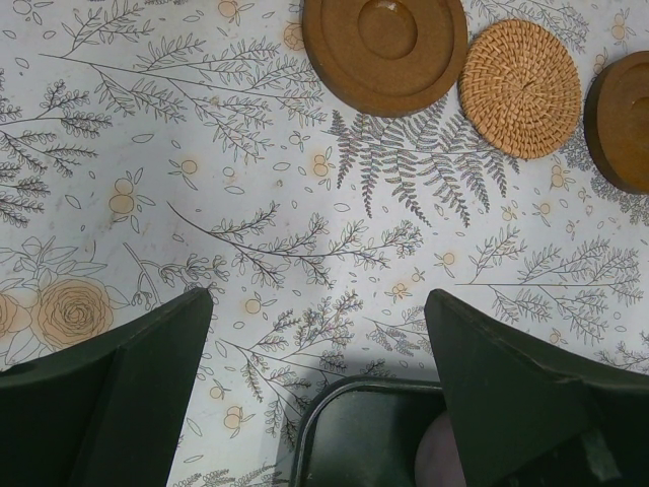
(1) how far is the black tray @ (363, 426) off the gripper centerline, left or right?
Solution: right: 2.7 cm
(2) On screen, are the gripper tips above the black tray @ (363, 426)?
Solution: yes
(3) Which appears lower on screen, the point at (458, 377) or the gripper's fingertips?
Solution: the point at (458, 377)
